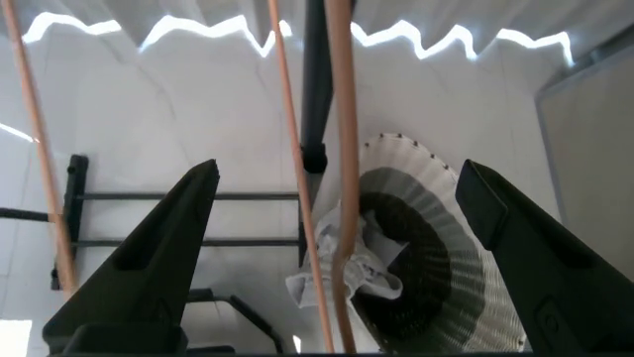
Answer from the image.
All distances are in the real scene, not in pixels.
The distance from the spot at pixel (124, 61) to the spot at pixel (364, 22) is 0.824 m.
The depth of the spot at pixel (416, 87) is 1.123 m.
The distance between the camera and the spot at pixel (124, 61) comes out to 1.076 m.
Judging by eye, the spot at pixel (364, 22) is 1.075 m from the camera.
